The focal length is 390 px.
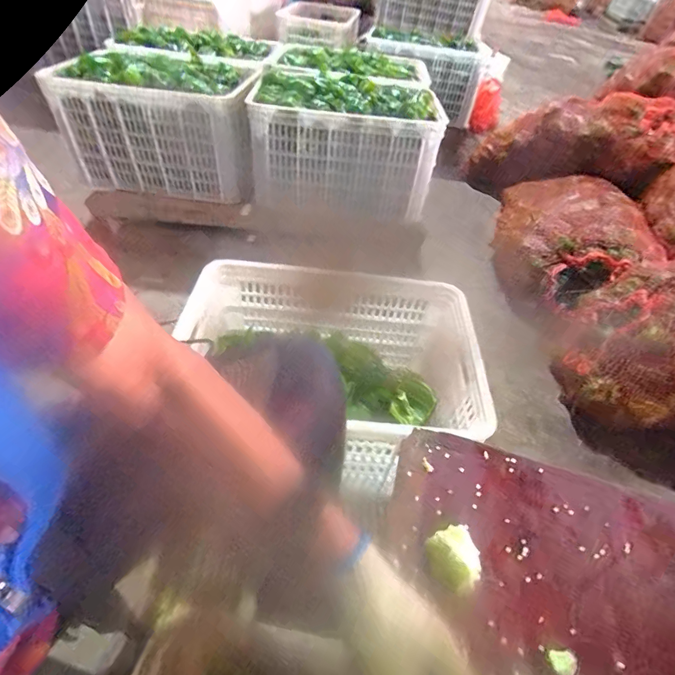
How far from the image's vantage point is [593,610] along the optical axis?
1.217ft

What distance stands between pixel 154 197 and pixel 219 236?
0.669ft

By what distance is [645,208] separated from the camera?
1239 millimetres

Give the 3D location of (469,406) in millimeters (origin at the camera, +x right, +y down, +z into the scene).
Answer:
(223, 117, 665)

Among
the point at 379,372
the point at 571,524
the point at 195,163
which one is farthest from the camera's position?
the point at 195,163

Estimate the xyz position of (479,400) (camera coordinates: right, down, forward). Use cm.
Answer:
(23.2, 10.4, 64.2)

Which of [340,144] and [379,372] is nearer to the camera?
[379,372]

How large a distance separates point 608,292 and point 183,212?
3.858 ft

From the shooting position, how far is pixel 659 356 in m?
0.823

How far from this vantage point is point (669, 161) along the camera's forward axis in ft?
4.380

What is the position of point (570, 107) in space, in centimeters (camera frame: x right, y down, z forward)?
(80.9, -80.1, 136.4)

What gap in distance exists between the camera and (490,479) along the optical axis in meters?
0.445

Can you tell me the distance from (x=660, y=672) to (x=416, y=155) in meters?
1.033

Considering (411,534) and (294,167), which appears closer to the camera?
(411,534)

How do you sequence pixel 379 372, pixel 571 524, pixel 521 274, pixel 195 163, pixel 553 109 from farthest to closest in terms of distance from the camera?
pixel 553 109
pixel 521 274
pixel 195 163
pixel 379 372
pixel 571 524

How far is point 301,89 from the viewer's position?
1.023m

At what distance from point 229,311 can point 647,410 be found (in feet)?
3.055

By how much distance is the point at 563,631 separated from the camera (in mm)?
356

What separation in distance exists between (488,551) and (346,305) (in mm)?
555

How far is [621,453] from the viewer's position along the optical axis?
88.4cm

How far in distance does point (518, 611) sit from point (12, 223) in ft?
1.587

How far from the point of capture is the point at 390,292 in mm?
831

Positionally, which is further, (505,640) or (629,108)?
(629,108)
